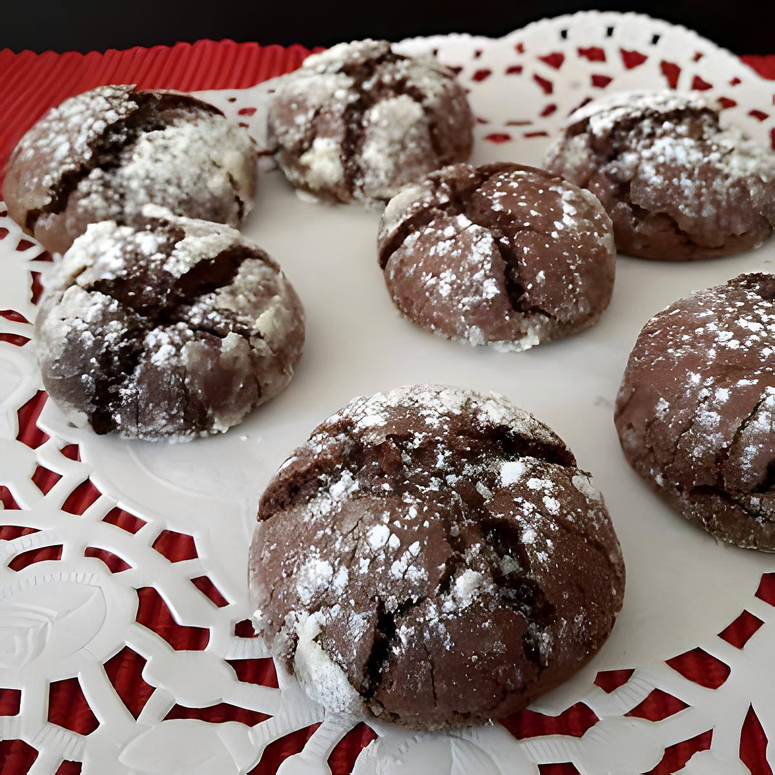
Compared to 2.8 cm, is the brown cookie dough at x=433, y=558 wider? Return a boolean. True
